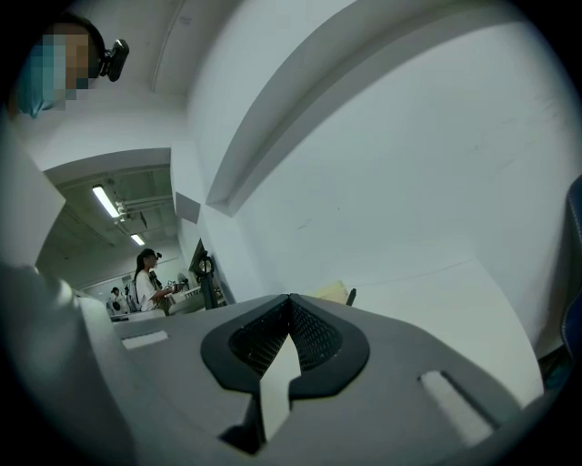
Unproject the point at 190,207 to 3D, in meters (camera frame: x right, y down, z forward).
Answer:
(-0.804, -0.164, 0.937)

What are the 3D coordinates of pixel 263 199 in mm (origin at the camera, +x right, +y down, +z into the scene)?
(-151, -151, 700)

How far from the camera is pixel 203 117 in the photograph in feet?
2.201

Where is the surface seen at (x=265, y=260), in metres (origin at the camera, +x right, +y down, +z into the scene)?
(-0.160, 0.196, 0.817)

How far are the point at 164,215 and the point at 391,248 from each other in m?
5.314

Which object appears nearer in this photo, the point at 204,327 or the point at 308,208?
the point at 204,327

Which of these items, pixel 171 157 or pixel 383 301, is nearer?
pixel 383 301

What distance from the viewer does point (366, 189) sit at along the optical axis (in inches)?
14.70

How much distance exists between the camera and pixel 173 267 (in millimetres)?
4561

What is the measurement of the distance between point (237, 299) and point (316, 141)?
99.4 centimetres

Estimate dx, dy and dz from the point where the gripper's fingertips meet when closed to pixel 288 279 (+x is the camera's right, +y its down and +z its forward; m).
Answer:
(-0.011, 0.224, 0.609)

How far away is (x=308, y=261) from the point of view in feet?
1.943

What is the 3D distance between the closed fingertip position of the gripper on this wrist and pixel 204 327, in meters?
0.066

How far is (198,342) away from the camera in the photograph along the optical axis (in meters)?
0.042

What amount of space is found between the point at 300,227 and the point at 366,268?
30.2 cm

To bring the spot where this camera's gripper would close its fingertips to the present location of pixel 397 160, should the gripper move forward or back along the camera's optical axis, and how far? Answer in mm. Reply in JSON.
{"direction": "forward", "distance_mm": 189}

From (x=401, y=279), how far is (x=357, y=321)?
43.2cm

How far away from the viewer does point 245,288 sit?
2.911 feet

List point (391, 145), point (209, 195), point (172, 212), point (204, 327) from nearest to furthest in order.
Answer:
1. point (204, 327)
2. point (391, 145)
3. point (209, 195)
4. point (172, 212)

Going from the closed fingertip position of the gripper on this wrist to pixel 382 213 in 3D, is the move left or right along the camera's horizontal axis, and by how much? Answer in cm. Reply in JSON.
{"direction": "right", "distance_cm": 27.1}

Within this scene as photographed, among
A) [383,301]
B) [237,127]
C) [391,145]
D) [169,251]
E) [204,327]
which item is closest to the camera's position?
[204,327]

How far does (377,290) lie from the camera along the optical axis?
40.0 centimetres

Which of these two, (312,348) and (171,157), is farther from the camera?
(171,157)

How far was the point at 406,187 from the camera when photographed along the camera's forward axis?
0.298 m

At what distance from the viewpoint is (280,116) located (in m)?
0.468

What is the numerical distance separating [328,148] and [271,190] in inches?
13.00

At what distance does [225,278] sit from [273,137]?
893mm
